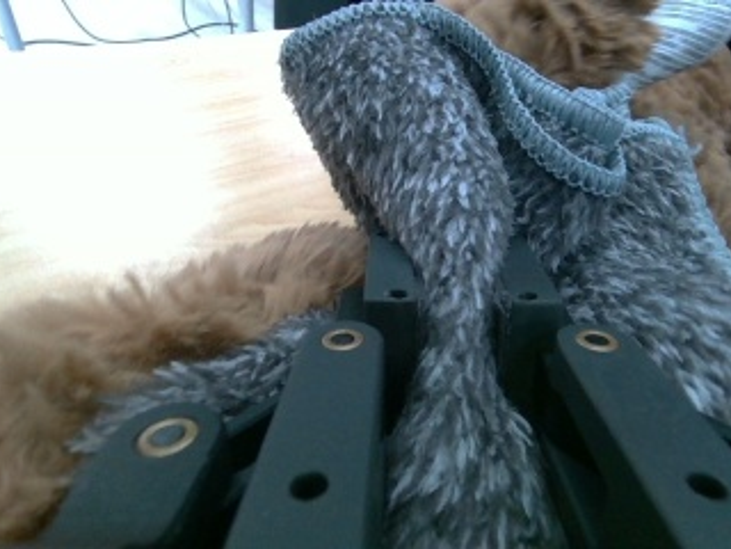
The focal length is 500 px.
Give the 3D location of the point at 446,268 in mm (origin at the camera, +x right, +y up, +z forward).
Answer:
(15, 1, 88)

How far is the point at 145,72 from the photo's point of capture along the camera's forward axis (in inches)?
15.54

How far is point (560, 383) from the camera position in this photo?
7.1cm

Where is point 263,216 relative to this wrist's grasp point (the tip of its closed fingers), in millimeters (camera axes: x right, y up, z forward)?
(-69, 27, 168)

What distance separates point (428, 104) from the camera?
0.096 meters

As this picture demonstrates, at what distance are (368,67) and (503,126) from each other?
0.031 m

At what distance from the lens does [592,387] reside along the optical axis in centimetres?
6.3

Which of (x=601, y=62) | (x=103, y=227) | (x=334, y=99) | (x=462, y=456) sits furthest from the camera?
(x=103, y=227)

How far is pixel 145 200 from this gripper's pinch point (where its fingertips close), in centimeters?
21.6

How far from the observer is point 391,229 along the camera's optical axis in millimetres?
98

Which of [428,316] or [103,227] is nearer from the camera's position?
[428,316]

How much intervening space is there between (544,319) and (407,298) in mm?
23

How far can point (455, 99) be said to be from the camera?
97 mm

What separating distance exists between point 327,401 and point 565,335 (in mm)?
38

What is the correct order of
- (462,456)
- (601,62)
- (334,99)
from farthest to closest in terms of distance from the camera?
1. (601,62)
2. (334,99)
3. (462,456)

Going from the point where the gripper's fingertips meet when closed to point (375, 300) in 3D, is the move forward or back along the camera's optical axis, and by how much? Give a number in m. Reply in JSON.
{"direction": "back", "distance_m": 0.025}

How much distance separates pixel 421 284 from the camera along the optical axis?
0.089 metres

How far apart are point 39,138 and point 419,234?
30.4 centimetres

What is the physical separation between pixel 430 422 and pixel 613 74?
0.381 ft

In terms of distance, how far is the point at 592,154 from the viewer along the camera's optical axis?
4.30 inches

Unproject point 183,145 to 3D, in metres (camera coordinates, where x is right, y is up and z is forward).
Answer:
(-0.112, 0.081, 0.320)

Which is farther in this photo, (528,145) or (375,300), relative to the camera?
(528,145)

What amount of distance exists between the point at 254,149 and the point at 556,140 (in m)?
0.252

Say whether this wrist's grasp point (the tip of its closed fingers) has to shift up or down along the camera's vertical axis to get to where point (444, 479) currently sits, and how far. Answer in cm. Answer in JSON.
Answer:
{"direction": "down", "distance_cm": 3.4}

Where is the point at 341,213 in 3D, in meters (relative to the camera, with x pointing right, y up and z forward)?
(-0.013, 0.034, 0.285)

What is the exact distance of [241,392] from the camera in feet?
0.309

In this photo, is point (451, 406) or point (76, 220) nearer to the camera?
point (451, 406)
